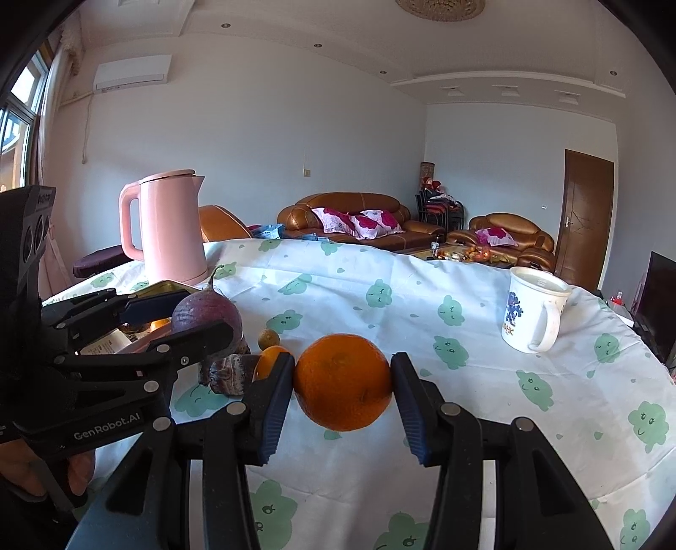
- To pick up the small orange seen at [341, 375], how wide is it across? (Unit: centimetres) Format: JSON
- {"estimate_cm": 4.2}
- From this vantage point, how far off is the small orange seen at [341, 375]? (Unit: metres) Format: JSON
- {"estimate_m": 0.102}
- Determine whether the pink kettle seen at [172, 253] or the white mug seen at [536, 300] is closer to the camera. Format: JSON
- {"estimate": "white mug"}
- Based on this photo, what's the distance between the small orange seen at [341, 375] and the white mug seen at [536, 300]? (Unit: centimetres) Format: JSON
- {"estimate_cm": 28.3}
